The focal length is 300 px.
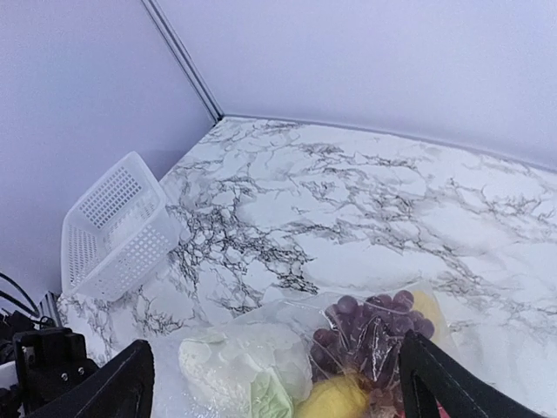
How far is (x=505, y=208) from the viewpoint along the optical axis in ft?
1.071

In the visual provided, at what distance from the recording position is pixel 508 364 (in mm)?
215

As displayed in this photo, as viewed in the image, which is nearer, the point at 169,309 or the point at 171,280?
the point at 169,309

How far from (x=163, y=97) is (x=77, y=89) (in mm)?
251

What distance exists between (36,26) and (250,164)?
2.097 ft

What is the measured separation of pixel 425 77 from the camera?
40.2 centimetres

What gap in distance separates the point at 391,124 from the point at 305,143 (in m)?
0.178

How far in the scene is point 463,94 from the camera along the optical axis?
37.6cm

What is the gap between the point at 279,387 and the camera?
19.0 centimetres

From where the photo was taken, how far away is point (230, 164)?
0.663 m

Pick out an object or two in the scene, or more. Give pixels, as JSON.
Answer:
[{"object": "purple grapes", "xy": [374, 326]}]

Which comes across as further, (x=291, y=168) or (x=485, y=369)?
(x=291, y=168)

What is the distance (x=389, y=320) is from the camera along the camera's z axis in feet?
0.786

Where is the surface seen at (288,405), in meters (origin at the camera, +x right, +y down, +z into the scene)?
(0.013, 0.146, 0.188)

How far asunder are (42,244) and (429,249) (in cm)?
85.0

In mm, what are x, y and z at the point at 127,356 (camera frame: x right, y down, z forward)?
(-44, 46, 76)

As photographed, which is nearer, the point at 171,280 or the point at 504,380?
the point at 504,380

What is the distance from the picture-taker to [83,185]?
2.229 feet
